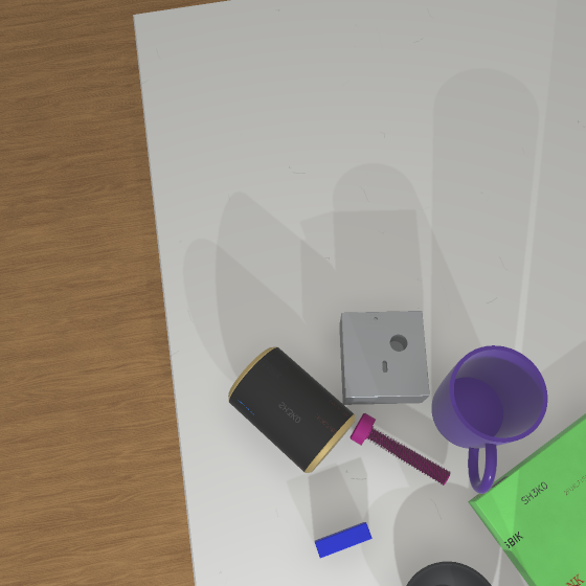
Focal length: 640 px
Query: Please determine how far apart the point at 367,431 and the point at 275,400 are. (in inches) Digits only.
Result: 4
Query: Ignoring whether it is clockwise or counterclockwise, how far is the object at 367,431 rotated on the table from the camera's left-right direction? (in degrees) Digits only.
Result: 31
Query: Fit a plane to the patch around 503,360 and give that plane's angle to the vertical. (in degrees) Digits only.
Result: 1
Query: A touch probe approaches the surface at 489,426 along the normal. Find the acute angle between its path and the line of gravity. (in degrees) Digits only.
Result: 0
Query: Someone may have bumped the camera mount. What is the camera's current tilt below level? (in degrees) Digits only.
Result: 71
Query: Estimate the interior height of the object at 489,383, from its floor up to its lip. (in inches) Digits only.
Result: 4
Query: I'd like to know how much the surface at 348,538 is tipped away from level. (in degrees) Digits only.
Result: 0
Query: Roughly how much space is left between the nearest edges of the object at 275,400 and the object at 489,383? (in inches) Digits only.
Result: 3
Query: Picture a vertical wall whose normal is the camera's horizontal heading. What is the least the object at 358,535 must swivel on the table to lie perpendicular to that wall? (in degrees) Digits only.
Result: 74
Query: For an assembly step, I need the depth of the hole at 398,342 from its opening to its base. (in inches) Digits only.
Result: 1
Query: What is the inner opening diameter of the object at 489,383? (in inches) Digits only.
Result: 3
